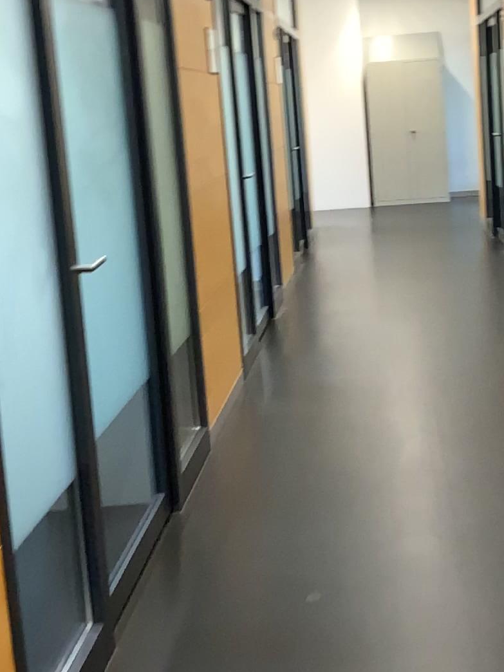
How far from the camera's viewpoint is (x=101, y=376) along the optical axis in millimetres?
3242

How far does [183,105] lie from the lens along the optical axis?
4077 millimetres

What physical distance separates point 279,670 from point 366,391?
237 cm

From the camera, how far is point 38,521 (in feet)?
7.90

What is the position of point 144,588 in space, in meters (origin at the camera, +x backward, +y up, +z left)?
(-3.12, -0.73, 0.31)

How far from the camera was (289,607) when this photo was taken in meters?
2.94

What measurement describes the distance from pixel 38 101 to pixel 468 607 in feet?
5.72

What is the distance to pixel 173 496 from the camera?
3686mm

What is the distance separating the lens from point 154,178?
401cm

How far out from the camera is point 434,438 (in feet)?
13.7

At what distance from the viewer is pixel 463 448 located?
13.3 feet

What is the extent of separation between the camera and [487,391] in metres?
4.73

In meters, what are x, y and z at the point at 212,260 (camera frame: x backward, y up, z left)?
(-4.33, 0.32, 0.17)

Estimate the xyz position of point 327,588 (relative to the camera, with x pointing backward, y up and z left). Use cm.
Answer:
(-303, -72, -22)
